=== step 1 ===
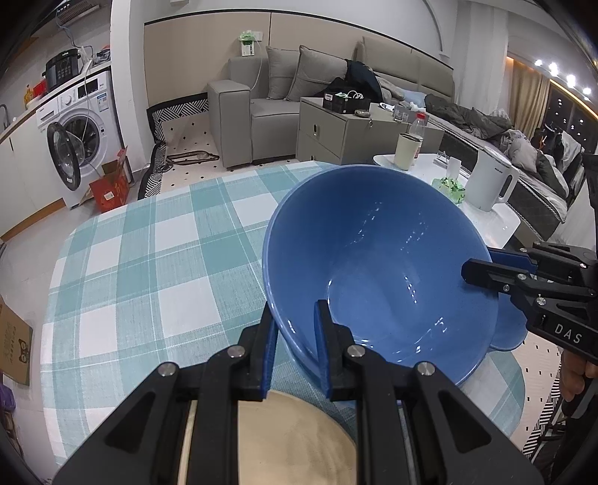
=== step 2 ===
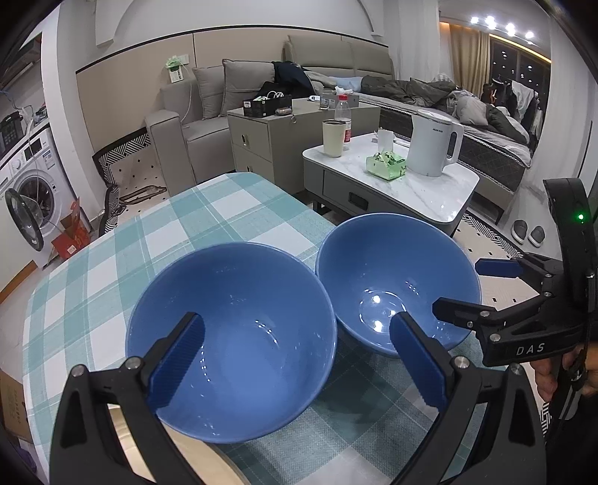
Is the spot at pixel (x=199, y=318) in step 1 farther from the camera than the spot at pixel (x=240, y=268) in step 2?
yep
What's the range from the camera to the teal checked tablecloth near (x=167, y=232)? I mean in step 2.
around 37.8 cm
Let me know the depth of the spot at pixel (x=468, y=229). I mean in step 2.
around 104.4 cm
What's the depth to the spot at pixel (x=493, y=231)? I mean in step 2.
around 104.5 cm
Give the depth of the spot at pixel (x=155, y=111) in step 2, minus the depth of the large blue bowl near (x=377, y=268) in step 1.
119.1 cm
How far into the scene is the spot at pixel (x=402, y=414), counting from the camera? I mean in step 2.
around 16.6 cm
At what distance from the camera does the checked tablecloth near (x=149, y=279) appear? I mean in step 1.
around 27.8 cm
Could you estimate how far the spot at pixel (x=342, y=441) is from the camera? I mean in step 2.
around 15.4 cm
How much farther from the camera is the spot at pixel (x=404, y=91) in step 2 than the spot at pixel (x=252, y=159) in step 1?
22.5 cm
